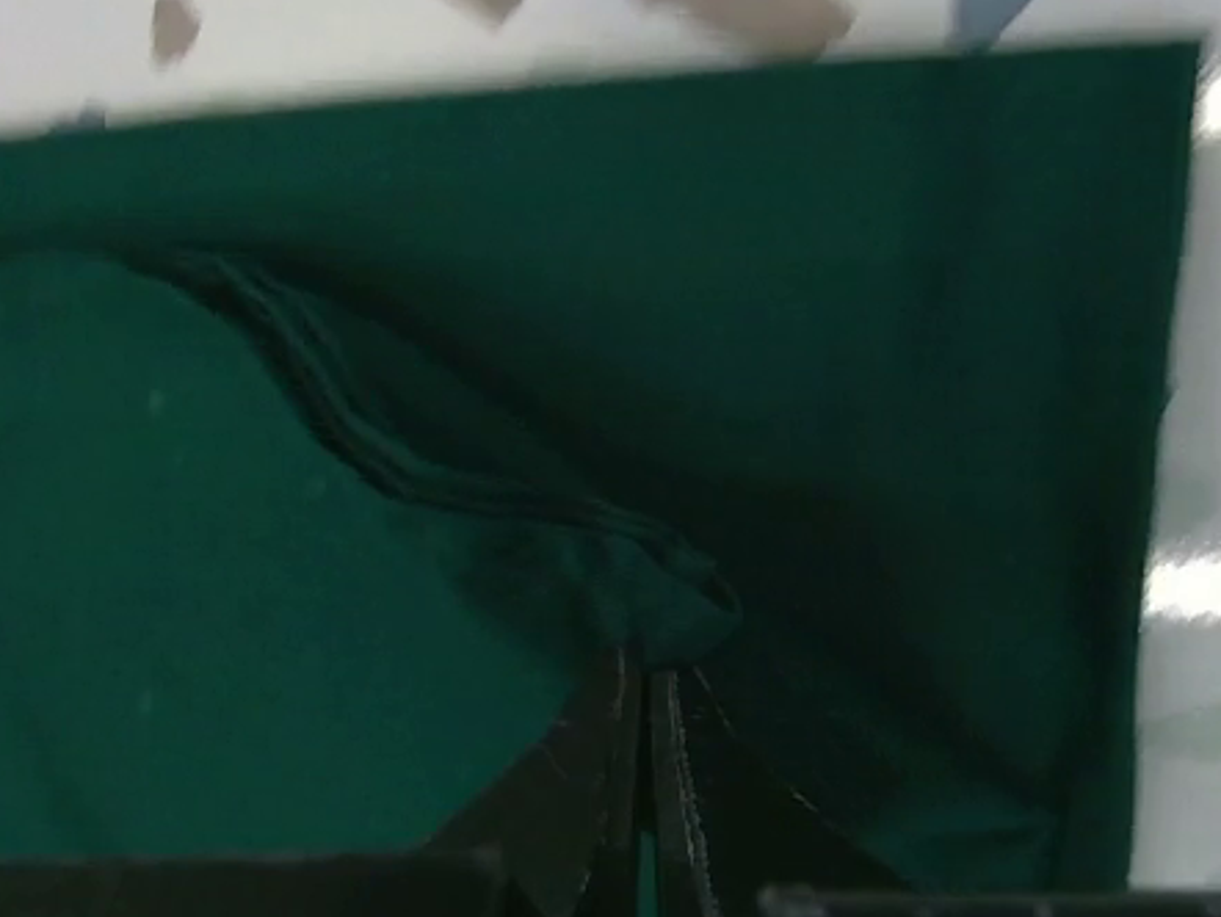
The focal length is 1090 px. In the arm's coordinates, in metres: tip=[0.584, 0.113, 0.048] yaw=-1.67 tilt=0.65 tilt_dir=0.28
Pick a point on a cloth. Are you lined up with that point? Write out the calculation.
Cloth: at (227, 468)
Spot straight below the gripper: (691, 609)
Gap right in the image ~ -0.081 m
Gap up in the image ~ 0.018 m
Image right, in the arm's axes = (cos(yaw), sin(yaw)) = (cos(-1.67), sin(-1.67)) = (-0.099, -0.995)
Image up, in the arm's axes = (-sin(yaw), cos(yaw)) = (0.995, -0.099)
Move = gap right * image right + gap up * image up = -0.081 * (-0.099, -0.995) + 0.018 * (0.995, -0.099) = (0.026, 0.079) m
New position = tip + move = (0.584, 0.113) + (0.026, 0.079) = (0.610, 0.192) m
Distance to move = sqrt(0.026**2 + 0.079**2) = 0.083 m
Lined up (within 0.02 m)? 0.083 >= 0.02, so no
